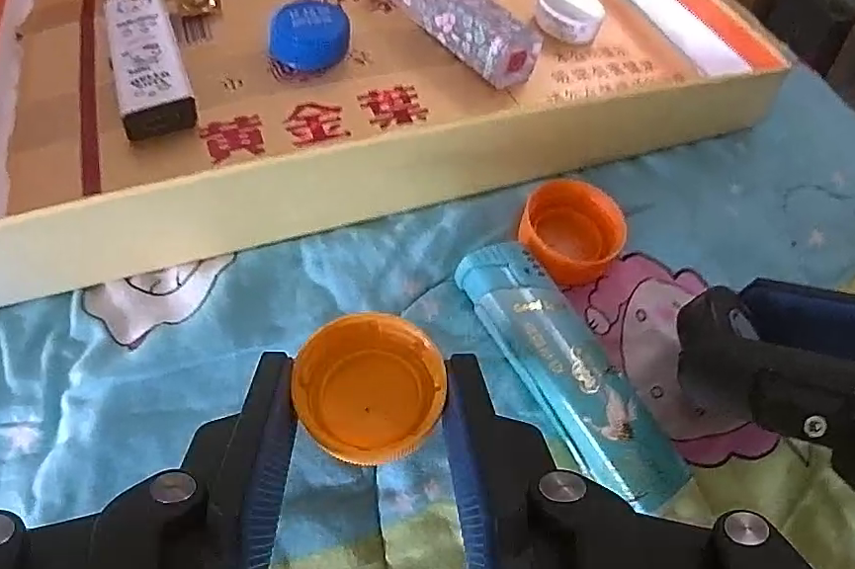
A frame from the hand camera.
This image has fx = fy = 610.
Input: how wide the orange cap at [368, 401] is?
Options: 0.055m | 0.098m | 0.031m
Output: 0.031m
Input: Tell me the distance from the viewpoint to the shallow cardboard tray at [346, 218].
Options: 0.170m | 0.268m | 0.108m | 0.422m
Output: 0.170m
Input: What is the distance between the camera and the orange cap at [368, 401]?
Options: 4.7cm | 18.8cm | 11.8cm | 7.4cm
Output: 11.8cm
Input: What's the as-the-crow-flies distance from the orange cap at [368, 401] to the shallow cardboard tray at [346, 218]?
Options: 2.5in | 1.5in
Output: 2.5in
